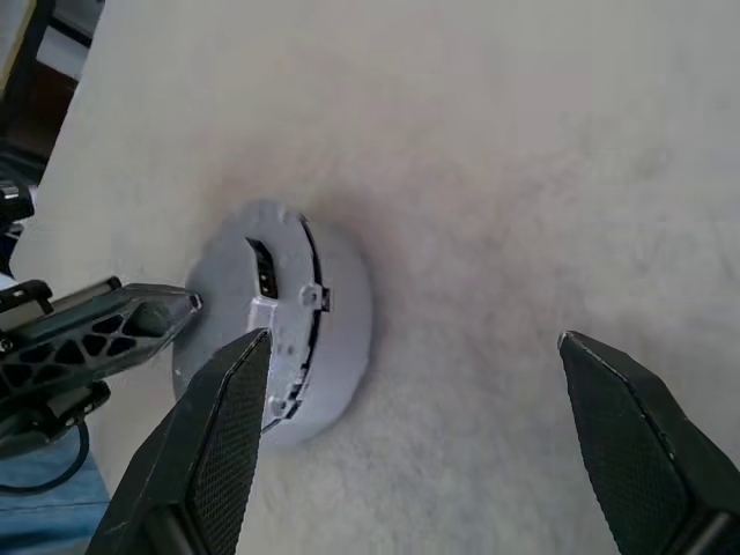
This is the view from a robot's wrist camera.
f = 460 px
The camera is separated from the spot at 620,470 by 3.0 inches.
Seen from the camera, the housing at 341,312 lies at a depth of 5.9 inches.
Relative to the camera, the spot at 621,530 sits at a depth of 3.0 inches.
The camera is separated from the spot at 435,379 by 5.6 inches.
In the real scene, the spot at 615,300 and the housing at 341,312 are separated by 3.1 inches, point to point.
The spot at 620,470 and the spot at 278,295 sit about 4.3 inches from each other.
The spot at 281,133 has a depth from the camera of 9.2 inches.
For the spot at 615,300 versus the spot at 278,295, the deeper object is the spot at 278,295.
